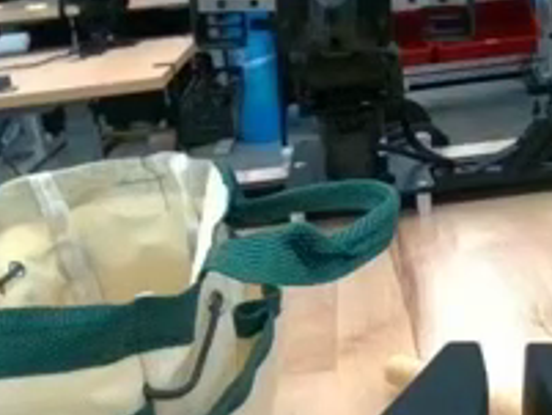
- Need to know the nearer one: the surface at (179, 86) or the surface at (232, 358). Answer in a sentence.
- The surface at (232, 358) is closer.
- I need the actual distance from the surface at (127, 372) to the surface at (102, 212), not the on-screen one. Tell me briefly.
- roughly 0.181 m
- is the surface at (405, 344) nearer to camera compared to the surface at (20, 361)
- No
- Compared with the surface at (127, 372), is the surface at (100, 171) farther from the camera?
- Yes
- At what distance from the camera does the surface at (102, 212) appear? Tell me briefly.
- 0.448 m, roughly.
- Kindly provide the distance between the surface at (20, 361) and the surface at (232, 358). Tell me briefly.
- Just about 0.080 m.
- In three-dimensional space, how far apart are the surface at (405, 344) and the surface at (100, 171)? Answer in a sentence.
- The distance is about 0.202 m.
